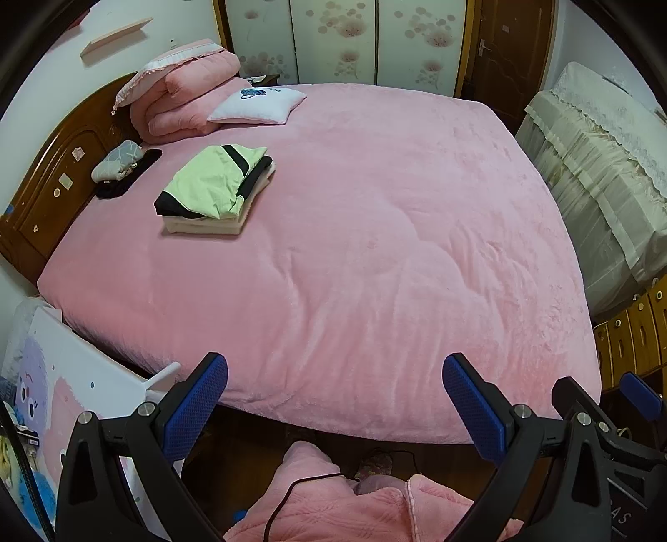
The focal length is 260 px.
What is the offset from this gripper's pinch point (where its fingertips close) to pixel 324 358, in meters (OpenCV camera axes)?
(-0.013, 0.098, 0.310)

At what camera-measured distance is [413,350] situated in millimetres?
434

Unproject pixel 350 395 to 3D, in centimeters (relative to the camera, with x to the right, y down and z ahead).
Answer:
(3.1, 19.1, 40.8)

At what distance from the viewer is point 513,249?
52.7 cm

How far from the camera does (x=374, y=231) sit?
0.58 meters

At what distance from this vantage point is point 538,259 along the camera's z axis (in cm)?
50.6

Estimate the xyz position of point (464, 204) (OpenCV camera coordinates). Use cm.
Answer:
(35.9, -21.5, 61.5)

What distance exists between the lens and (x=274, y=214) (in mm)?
626

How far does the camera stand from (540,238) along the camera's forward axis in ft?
1.76

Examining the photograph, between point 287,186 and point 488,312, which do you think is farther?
point 287,186

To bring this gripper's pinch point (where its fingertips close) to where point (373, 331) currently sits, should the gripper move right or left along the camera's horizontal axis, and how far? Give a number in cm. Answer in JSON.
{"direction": "right", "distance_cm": 7.4}

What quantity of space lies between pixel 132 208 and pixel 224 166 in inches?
17.82

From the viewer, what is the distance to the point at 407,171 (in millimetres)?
698

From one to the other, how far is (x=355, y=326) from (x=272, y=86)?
6.781 feet

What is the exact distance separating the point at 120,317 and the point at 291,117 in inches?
40.50

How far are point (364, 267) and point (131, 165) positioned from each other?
3.604 feet

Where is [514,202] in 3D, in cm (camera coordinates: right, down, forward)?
(54.8, -24.3, 60.9)

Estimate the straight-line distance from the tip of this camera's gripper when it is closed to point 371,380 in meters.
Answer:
0.32

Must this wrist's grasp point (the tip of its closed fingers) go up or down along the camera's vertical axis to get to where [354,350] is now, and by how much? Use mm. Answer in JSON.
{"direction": "down", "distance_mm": 83}

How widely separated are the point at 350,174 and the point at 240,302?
471 millimetres

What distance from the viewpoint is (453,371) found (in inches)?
3.82

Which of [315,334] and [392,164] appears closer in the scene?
[315,334]

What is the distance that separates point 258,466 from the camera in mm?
740

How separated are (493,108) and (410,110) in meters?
1.79
